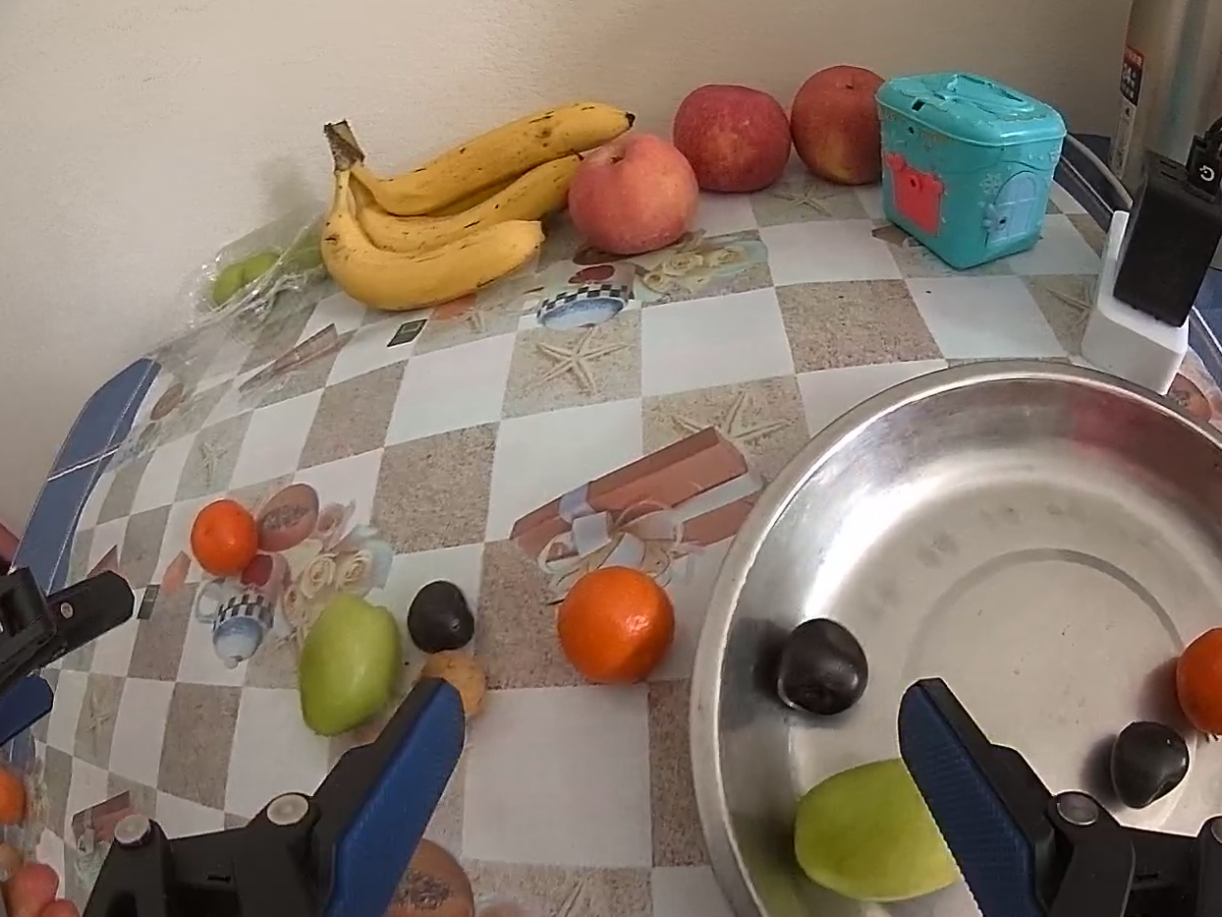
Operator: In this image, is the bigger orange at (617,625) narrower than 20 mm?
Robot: No
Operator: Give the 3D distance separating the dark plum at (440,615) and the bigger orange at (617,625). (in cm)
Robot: 7.3 cm
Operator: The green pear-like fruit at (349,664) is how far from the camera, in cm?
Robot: About 18.0 cm.
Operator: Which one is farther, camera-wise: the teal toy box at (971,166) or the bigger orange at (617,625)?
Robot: Looks like the teal toy box.
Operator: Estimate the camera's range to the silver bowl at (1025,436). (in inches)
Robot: 7.6 in, roughly.
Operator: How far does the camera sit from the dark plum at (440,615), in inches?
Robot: Roughly 7.8 in.
